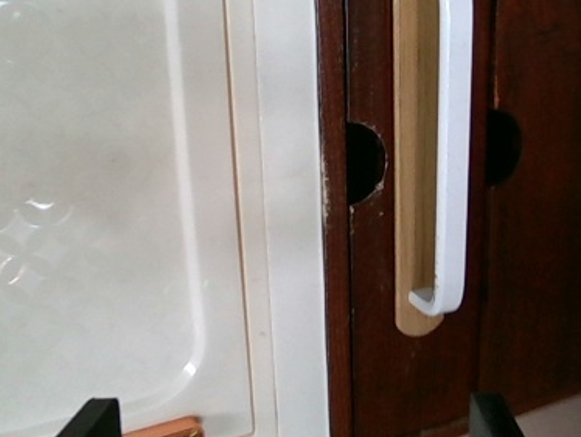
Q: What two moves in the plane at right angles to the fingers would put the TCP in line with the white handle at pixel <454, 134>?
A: It needs 7 centimeters right and 6 centimeters up.
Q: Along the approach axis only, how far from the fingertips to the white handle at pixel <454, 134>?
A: About 12 centimeters, forward only.
